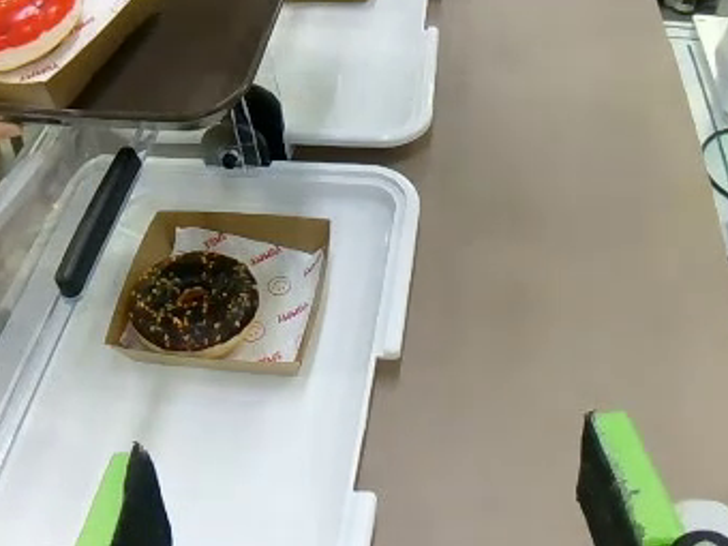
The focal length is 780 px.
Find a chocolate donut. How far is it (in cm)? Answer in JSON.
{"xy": [195, 302], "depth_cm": 54.7}
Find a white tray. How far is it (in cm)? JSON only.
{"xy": [352, 67], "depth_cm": 75.2}
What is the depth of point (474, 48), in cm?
77.4
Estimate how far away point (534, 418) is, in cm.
48.7
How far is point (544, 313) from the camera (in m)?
0.544
